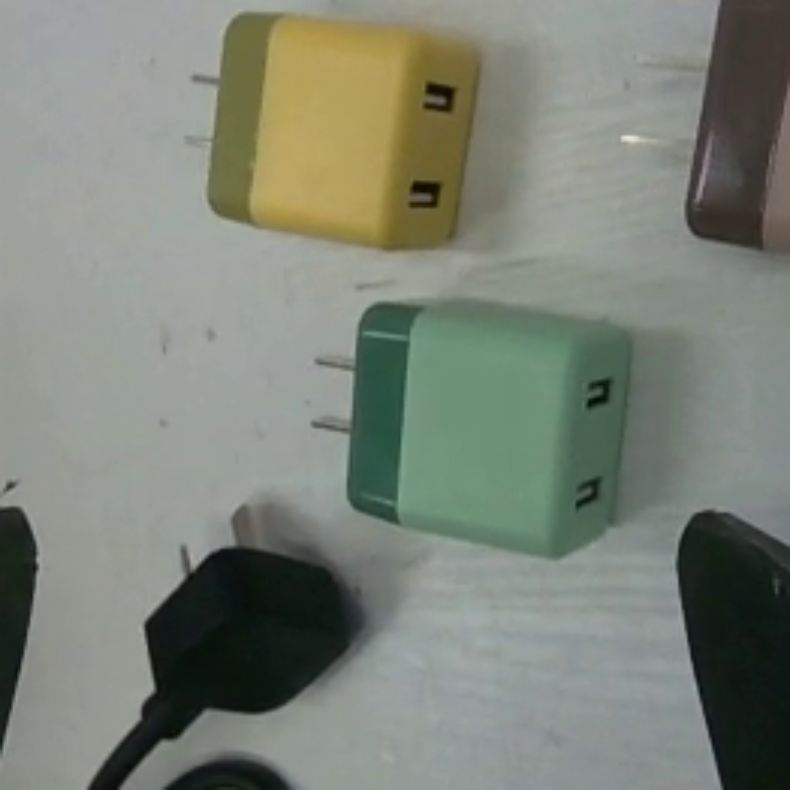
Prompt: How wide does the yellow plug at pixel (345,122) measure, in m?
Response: roughly 0.049 m

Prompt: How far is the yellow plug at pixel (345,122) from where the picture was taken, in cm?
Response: Depth: 21.6 cm.

